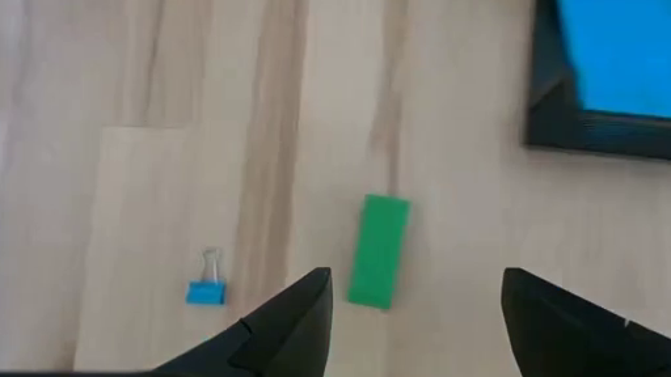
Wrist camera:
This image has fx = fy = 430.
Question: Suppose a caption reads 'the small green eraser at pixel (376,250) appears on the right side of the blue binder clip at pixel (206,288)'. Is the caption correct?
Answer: Yes.

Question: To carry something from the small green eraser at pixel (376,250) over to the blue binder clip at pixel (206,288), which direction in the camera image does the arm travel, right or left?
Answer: Left.

